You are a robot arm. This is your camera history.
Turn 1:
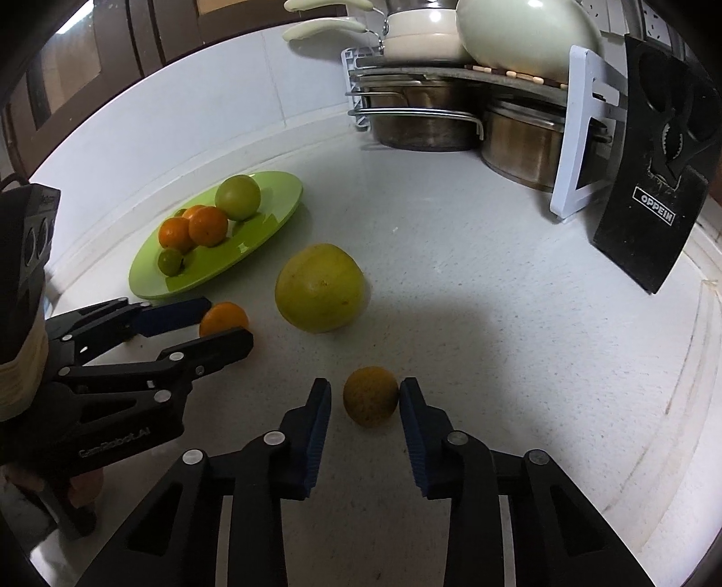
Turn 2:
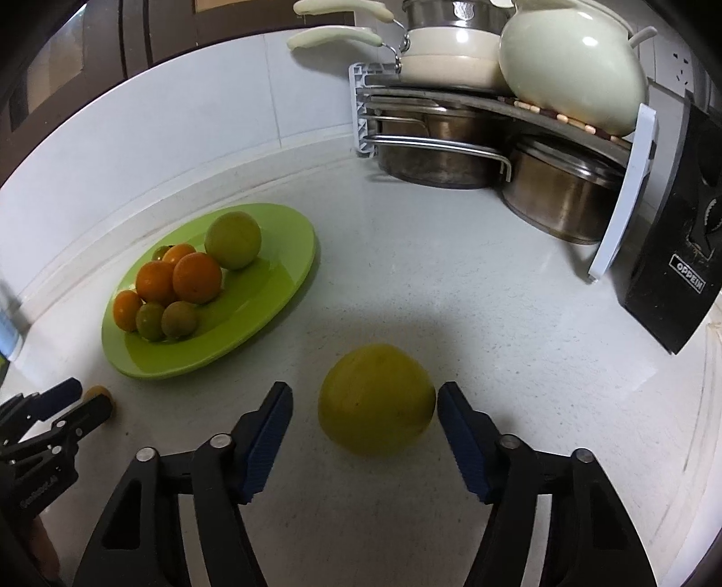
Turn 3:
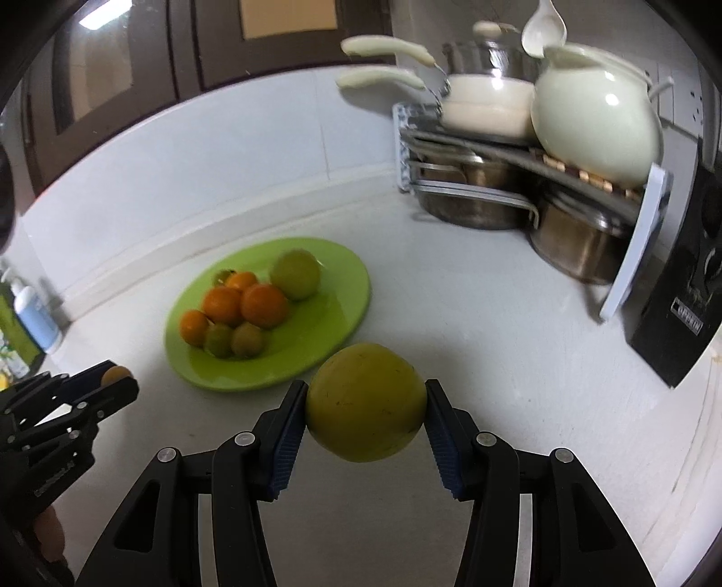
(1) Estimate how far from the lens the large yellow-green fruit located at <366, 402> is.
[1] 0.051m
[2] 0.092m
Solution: [2] 0.092m
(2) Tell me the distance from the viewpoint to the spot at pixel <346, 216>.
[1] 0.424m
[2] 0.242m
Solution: [1] 0.424m
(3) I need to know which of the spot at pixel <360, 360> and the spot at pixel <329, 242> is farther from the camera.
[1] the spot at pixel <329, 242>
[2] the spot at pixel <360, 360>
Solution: [1] the spot at pixel <329, 242>
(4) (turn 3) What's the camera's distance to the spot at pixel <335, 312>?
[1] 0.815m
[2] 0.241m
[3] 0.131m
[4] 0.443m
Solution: [2] 0.241m
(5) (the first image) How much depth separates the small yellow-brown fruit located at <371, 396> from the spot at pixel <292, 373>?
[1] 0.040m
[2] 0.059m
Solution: [1] 0.040m
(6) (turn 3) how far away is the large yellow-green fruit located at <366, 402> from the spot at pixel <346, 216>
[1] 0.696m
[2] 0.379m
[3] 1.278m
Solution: [2] 0.379m
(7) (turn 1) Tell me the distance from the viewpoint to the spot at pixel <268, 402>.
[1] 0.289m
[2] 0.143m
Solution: [2] 0.143m
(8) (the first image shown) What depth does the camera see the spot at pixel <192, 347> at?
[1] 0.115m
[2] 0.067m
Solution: [1] 0.115m
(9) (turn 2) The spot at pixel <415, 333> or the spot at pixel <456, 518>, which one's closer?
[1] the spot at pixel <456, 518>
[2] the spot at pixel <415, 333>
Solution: [1] the spot at pixel <456, 518>
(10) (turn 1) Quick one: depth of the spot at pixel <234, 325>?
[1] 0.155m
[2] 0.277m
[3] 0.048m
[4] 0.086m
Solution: [1] 0.155m
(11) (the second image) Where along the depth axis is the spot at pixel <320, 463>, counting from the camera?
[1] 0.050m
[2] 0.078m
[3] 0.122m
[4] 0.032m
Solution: [3] 0.122m
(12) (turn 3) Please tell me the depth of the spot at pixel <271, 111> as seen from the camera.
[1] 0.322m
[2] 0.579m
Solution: [1] 0.322m
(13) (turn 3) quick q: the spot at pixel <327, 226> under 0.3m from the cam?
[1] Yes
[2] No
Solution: [2] No
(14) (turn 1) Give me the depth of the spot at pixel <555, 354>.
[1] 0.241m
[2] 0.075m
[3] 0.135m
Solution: [3] 0.135m
